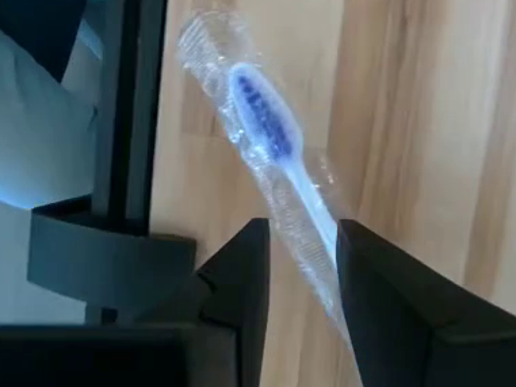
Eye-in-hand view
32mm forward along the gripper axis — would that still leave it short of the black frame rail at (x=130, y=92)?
yes
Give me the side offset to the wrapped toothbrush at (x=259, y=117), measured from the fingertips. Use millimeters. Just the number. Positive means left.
+11
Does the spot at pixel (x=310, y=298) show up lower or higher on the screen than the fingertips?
lower
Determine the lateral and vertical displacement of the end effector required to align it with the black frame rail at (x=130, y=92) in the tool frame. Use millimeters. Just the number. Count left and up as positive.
(+52, +27)
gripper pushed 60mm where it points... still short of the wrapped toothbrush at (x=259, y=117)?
no
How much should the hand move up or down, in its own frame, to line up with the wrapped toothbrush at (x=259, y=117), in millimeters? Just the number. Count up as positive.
+23
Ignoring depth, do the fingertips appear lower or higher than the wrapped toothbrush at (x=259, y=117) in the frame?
lower
